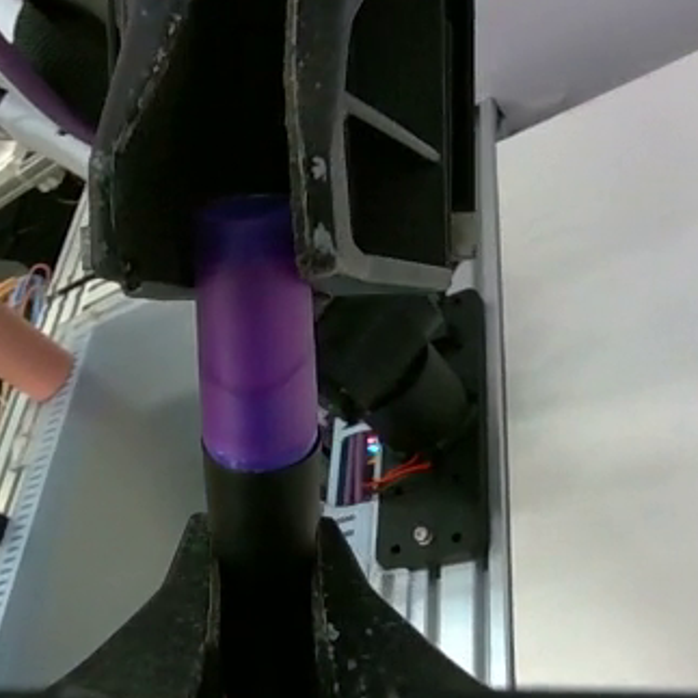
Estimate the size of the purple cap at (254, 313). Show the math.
Real size: about 3.2 cm
Endpoints: (250, 197), (261, 469)
Apparent size = sqrt((261 - 250)^2 + (469 - 197)^2) = 272 px
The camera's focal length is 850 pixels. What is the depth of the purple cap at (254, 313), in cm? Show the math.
Distance from the camera = focal length * real size / apparent size = 850 * 3.2 / 272 = 10.0 cm
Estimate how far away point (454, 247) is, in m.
0.154
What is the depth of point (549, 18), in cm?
63.0
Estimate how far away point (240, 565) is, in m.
0.111
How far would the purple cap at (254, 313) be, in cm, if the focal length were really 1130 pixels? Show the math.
Distance from the camera = focal length * real size / apparent size = 1130 * 3.2 / 272 = 13.3 cm
